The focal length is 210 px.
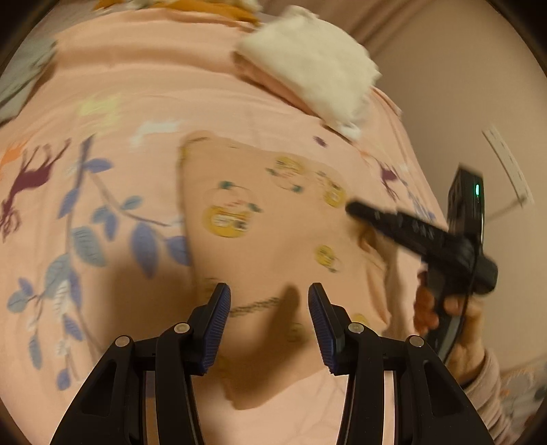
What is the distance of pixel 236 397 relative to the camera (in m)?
0.12

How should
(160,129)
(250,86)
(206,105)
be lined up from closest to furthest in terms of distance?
(160,129) → (206,105) → (250,86)

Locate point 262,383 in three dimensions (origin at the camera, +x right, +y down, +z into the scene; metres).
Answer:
(-0.008, 0.110, 0.128)

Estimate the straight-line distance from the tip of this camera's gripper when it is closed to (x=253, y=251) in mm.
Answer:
36

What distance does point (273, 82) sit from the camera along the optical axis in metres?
0.31

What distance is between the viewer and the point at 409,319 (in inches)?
9.76

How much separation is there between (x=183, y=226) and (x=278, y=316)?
104 mm

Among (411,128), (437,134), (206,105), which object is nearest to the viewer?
(206,105)

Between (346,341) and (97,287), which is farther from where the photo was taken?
(97,287)

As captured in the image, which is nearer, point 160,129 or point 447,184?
point 160,129

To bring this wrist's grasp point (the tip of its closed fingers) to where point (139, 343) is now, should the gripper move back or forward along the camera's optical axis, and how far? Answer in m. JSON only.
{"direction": "back", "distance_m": 0.064}

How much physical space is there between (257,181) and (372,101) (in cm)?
54.9

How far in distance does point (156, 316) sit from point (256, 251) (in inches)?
3.52

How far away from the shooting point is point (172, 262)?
5.84 inches

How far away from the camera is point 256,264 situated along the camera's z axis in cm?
15.2

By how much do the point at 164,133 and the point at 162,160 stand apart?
4.6cm

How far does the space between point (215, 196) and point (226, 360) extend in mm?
122

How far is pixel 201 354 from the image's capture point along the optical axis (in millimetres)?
68

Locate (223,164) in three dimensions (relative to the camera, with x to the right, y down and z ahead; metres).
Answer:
(-0.043, -0.061, 0.174)

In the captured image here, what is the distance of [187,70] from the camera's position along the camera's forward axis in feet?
0.85

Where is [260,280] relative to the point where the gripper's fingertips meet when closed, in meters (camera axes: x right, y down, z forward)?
(-0.008, -0.002, 0.018)

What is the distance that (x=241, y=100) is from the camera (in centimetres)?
28.1

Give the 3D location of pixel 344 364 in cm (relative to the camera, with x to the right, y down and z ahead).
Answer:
(2.7, 4.9, 6.6)

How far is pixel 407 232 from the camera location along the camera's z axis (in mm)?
151

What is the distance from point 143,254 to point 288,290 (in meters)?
0.12

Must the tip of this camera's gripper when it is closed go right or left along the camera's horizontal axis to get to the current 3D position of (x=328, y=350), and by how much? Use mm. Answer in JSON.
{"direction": "right", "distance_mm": 23}
